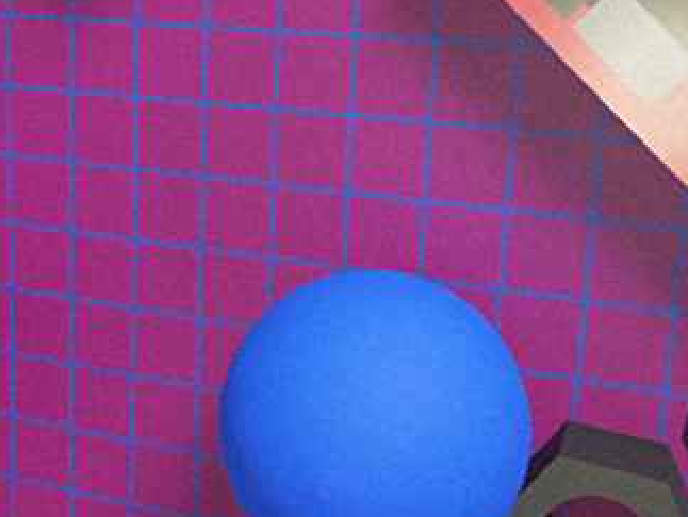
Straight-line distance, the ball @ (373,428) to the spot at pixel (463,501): 2.3 centimetres.
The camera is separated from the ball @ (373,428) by 21.8 centimetres.
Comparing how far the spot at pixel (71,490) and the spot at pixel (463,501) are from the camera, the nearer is the spot at pixel (463,501).
